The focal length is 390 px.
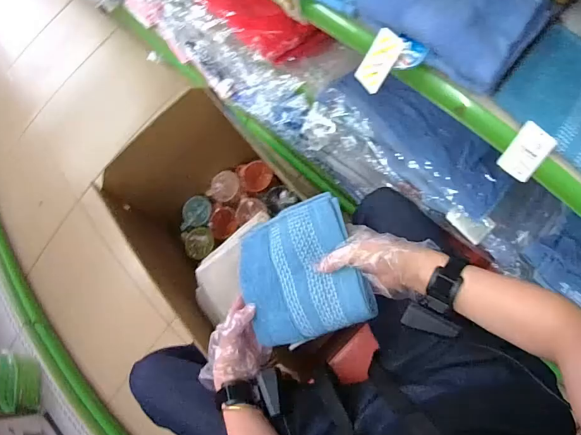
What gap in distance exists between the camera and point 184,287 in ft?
3.151

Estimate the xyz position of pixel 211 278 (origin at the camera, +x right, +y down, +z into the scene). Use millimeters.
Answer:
(-159, 121, 765)

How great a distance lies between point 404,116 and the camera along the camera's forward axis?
2.076ft

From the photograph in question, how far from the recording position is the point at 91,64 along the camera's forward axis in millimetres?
1496

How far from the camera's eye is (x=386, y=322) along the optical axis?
23.14 inches

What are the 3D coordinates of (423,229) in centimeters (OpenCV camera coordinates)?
(22.5, 2.3, 63.9)

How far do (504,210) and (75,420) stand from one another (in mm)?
1257

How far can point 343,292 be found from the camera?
18.17 inches

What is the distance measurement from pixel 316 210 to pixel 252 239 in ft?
0.376

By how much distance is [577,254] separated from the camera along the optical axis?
531 mm

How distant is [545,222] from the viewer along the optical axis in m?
0.567

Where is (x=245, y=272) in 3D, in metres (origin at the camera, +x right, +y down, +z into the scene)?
(-0.064, 0.076, 0.540)

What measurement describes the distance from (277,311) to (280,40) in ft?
1.729

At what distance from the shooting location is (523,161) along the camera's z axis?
0.383 meters

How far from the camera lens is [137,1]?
3.916 ft
